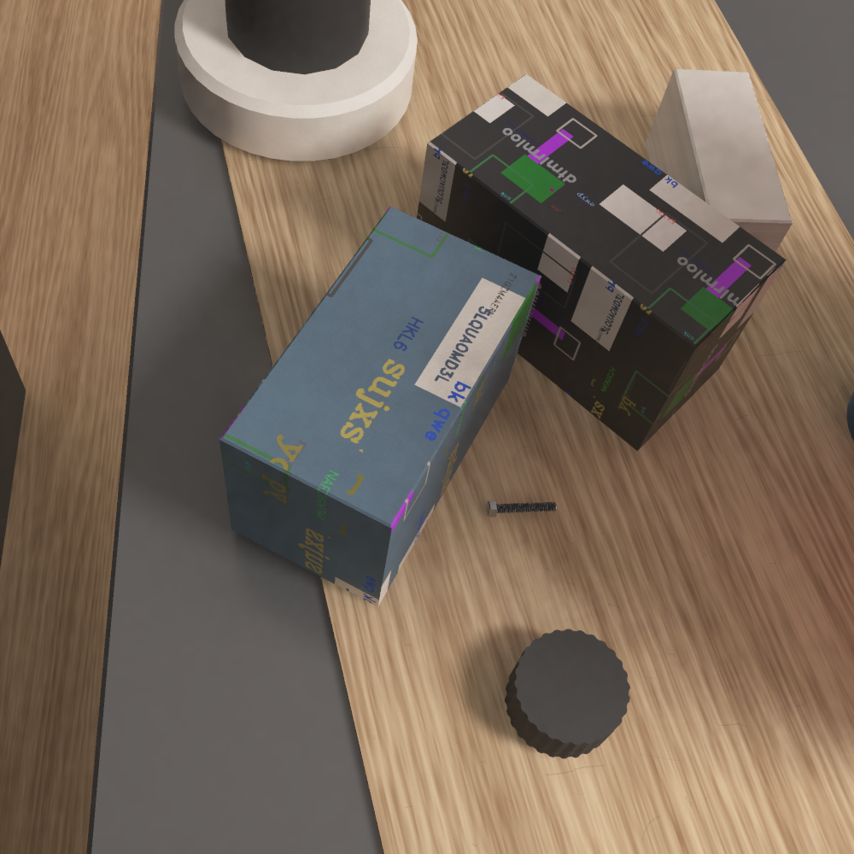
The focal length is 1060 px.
- point-to-point distance the cap seen at 567,693–the bolt seen at 518,507: 3.2 in.
- measured depth of the box seen at 598,254: 15.5 in.
- the spot at 251,535 camera range: 15.7 in.
